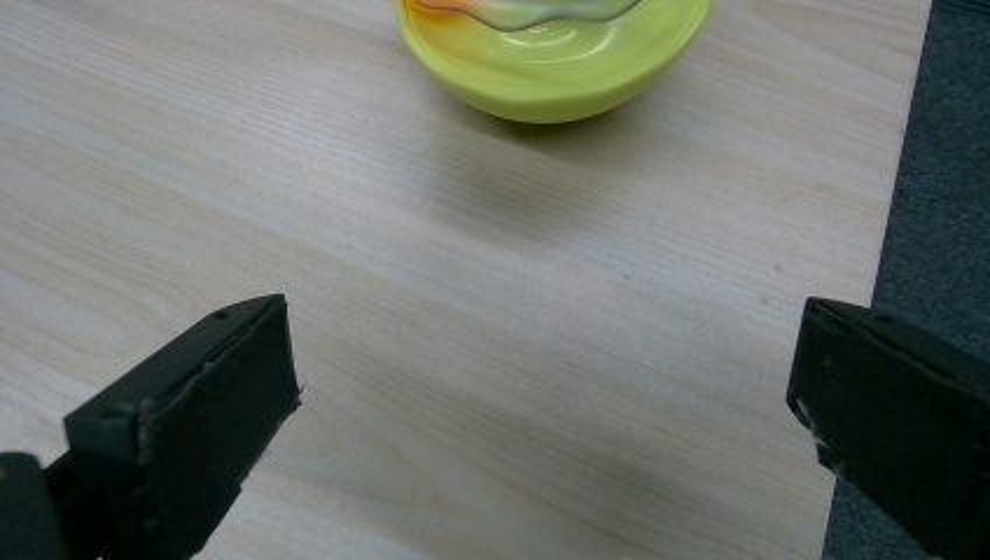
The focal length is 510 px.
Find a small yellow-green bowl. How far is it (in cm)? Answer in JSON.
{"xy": [554, 73], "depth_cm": 12.5}
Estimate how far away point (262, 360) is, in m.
0.08
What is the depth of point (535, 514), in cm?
12.7
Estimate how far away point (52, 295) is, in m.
0.15
